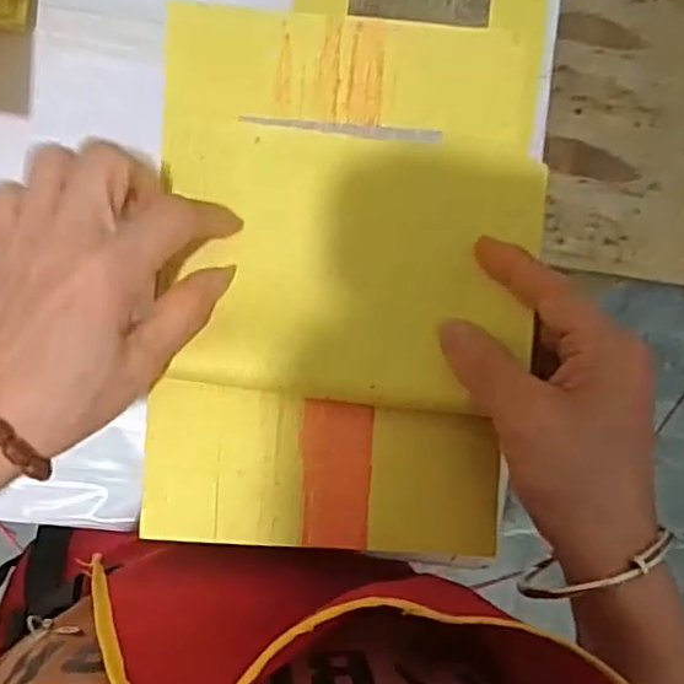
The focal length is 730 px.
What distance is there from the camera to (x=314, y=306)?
1.015ft

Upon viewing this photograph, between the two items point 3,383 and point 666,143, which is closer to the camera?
point 3,383

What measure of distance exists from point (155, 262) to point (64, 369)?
0.050 metres

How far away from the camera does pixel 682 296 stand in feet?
5.038

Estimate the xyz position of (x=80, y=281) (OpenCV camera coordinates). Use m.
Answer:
(-0.090, -0.021, 0.246)

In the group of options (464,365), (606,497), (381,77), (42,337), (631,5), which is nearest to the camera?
(42,337)

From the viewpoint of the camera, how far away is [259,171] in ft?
1.039

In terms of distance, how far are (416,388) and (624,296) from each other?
137.5 cm

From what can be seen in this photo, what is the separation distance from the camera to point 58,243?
25.3 centimetres

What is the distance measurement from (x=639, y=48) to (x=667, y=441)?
29.28 inches

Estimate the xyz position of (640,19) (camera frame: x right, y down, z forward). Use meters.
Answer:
(0.502, -0.546, 1.442)

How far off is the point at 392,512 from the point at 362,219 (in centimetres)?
12.5

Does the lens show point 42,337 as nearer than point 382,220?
Yes

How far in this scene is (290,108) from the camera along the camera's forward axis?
1.087 ft

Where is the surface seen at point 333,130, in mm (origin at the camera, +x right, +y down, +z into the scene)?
(-6, -88, 330)

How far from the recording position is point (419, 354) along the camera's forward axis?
31.1cm

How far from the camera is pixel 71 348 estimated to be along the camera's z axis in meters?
0.244

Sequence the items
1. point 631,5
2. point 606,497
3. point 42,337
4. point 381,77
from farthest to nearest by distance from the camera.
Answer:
point 631,5
point 381,77
point 606,497
point 42,337

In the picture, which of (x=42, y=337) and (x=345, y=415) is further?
(x=345, y=415)

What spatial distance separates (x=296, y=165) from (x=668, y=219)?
1304 mm

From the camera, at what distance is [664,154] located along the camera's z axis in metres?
1.453

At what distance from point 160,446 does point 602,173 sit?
4.374 ft

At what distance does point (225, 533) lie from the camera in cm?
29.8
